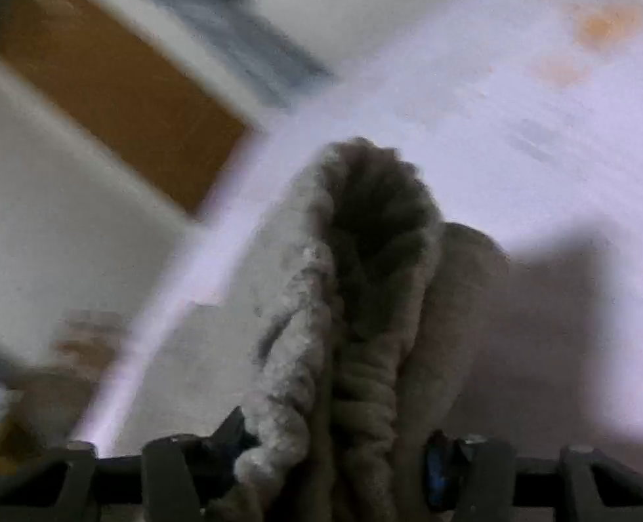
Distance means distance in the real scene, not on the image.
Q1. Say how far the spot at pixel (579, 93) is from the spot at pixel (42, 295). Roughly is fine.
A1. 240 cm.

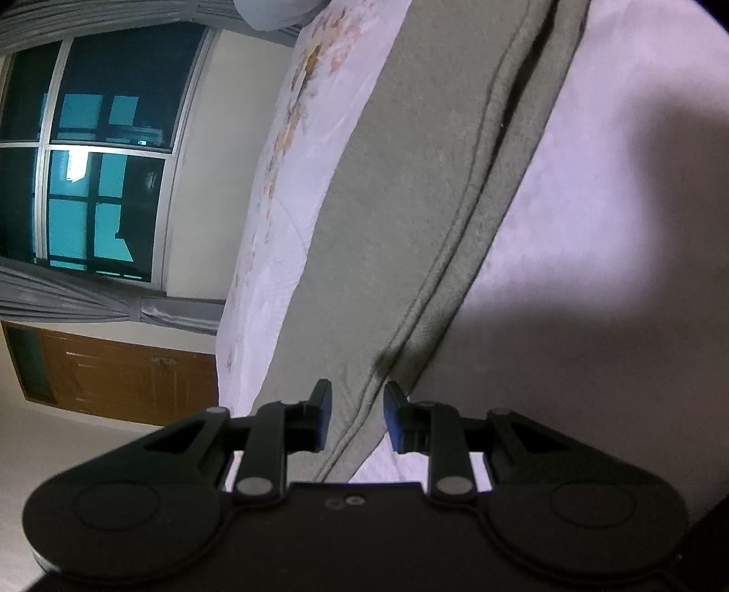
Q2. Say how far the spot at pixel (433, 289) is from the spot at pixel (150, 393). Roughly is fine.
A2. 268 cm.

